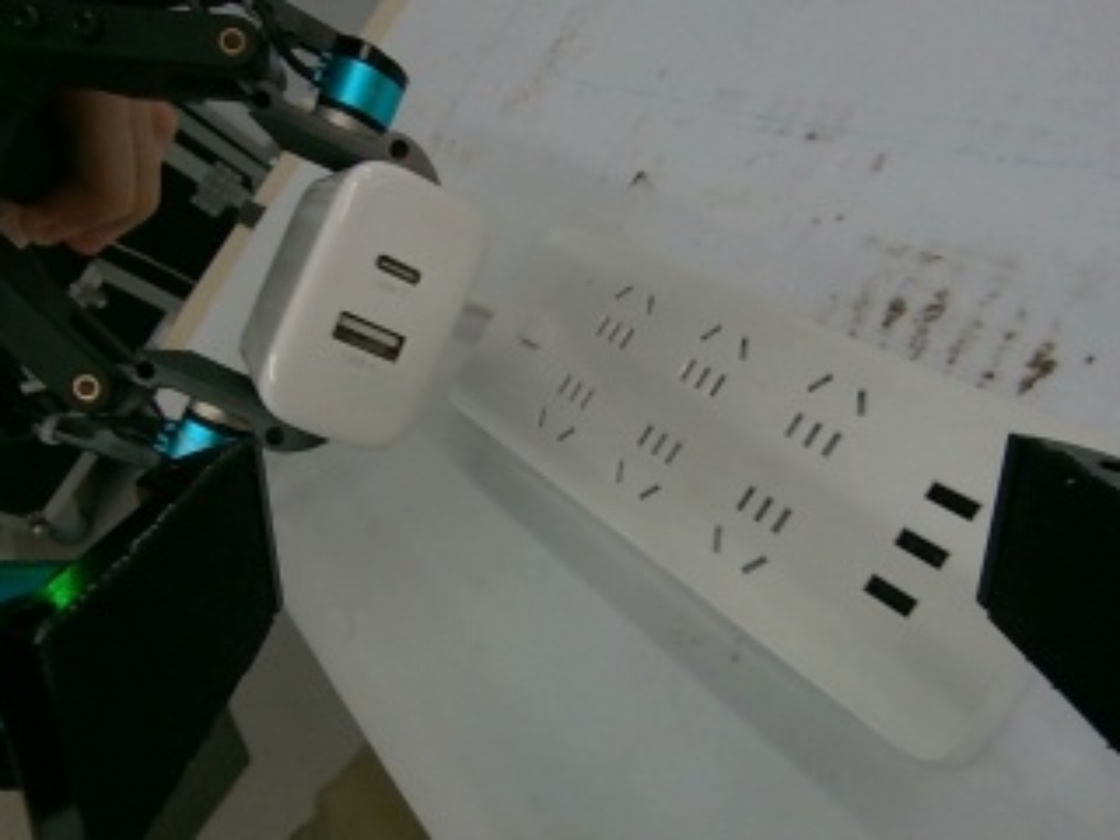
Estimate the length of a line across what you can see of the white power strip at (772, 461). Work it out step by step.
Physical size ~ 8.6 cm
Edge pixels: (714, 607), (825, 331)
Apparent size = sqrt((825 - 714)**2 + (607 - 331)**2) = 297 px
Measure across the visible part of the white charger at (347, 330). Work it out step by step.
Physical size ~ 5.0 cm
Edge pixels: (305, 427), (415, 177)
Apparent size = sqrt((415 - 305)**2 + (427 - 177)**2) = 273 px
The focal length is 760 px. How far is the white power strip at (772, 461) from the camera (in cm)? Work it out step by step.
Depth = focal length * physical size / apparent size = 760 * 8.6 / 297 = 22.0 cm
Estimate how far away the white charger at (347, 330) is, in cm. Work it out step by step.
Depth = focal length * physical size / apparent size = 760 * 5.0 / 273 = 13.9 cm
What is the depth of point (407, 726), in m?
0.294
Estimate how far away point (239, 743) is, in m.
1.539
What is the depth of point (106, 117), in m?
0.184
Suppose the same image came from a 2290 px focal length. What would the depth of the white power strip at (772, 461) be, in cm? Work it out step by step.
Depth = focal length * physical size / apparent size = 2290 * 8.6 / 297 = 66.3 cm
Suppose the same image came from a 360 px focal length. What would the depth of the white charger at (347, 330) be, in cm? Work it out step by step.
Depth = focal length * physical size / apparent size = 360 * 5.0 / 273 = 6.6 cm
